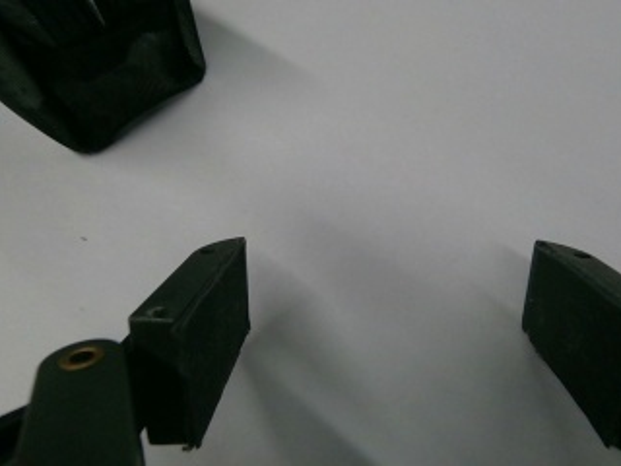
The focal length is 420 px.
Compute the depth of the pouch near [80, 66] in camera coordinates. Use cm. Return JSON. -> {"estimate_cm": 12.5}
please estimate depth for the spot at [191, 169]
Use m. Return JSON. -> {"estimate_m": 0.138}
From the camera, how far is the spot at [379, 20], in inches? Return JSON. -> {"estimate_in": 6.6}
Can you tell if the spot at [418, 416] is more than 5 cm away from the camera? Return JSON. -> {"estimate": true}
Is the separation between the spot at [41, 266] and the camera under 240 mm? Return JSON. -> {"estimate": true}
